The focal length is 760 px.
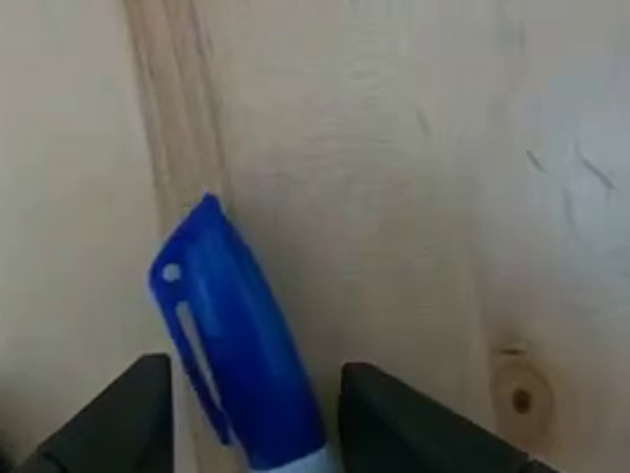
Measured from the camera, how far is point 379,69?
10.2cm

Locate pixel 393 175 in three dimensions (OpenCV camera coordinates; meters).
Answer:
(0.010, -0.008, 0.102)

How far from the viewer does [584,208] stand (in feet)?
0.33

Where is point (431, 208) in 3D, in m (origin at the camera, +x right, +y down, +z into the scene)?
(0.014, -0.004, 0.102)

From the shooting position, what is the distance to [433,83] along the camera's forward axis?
0.10 m

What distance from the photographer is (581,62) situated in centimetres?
9.9

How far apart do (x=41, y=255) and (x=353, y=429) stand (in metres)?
0.05

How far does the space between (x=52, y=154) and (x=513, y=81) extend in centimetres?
6.4

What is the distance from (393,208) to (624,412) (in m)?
0.04

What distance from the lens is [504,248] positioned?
3.97 inches

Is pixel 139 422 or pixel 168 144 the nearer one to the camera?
pixel 139 422

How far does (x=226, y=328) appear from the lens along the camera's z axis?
0.10 meters

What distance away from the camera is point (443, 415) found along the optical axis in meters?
0.09

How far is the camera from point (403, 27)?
0.10 m

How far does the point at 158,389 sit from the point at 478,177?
4.8 centimetres
